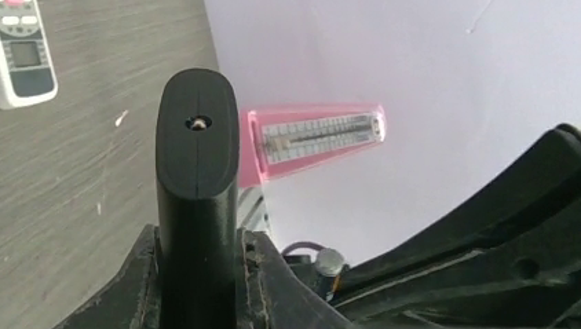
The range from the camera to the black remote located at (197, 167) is 4in.
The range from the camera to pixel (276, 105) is 31in.
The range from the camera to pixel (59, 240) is 15in.
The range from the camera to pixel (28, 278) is 14in.
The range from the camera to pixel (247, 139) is 25in.
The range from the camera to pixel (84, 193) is 17in.
